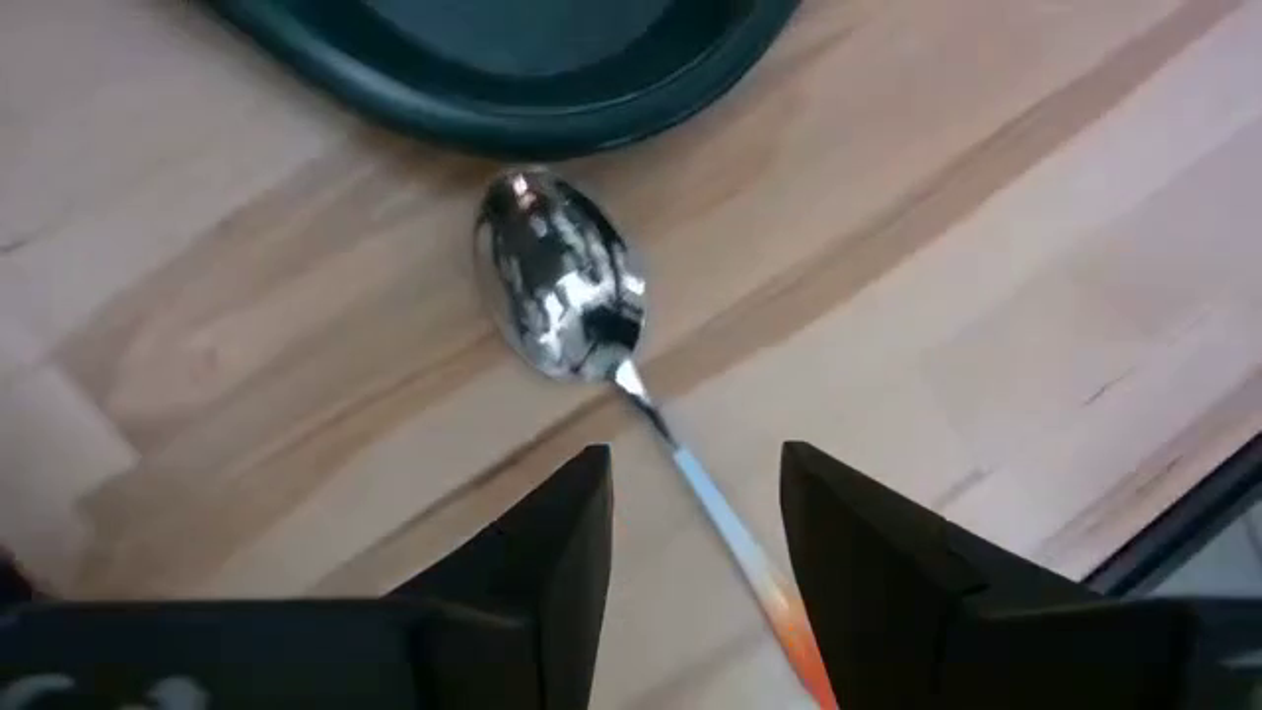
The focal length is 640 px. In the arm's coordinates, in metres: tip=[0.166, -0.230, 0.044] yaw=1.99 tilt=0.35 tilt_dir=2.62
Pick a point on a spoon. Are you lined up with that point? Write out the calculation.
Spoon: at (562, 296)
Spot straight below the gripper: (612, 402)
Offset right in the image ≈ -0.014 m
Offset up in the image ≈ 0.028 m
Image right, in the arm's axes = (cos(yaw), sin(yaw)) = (cos(1.99), sin(1.99)) = (-0.407, 0.913)
Image up, in the arm's axes = (-sin(yaw), cos(yaw)) = (-0.913, -0.407)
Move = offset right × image right + offset up × image up = -0.014 × (-0.407, 0.913) + 0.028 × (-0.913, -0.407) = (-0.020, -0.024) m
Goal = tip + move = (0.166, -0.230) + (-0.020, -0.024) = (0.146, -0.254) m
Distance to move = √((-0.020)² + (-0.024)²) = 0.031 m
Lined up (within 0.02 m)? 0.031 ≥ 0.02, so no
